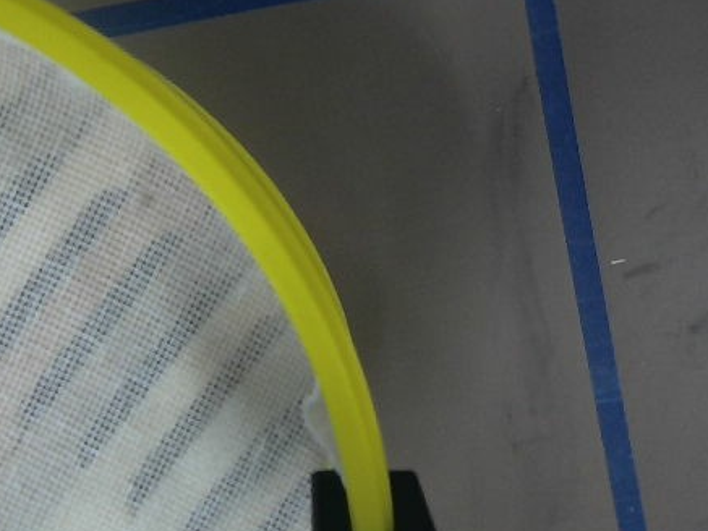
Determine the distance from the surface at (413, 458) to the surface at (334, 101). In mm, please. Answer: 126 millimetres
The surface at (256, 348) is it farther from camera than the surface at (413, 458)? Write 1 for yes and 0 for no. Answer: 0
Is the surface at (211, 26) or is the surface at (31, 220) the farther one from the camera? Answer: the surface at (211, 26)
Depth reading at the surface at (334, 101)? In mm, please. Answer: 247 millimetres
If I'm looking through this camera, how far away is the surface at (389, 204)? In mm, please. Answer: 253 millimetres
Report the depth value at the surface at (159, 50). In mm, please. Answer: 237 millimetres
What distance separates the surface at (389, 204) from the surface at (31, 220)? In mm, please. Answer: 128 millimetres
